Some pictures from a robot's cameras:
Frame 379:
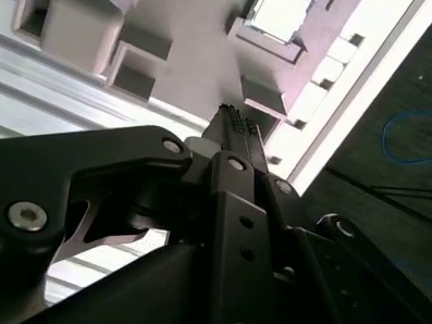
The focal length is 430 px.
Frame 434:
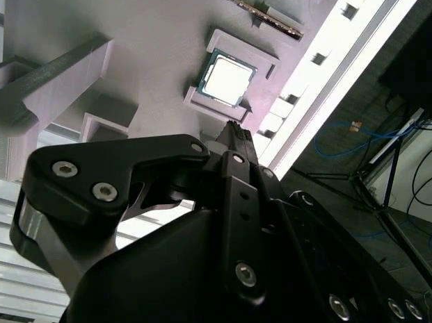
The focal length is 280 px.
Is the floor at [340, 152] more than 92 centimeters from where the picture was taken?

yes

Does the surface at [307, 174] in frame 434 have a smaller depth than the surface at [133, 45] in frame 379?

no

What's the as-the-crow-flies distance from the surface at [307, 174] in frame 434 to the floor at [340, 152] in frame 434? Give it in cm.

23.4

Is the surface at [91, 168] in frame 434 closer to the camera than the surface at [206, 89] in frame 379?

yes

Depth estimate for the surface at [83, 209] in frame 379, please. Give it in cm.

9.8

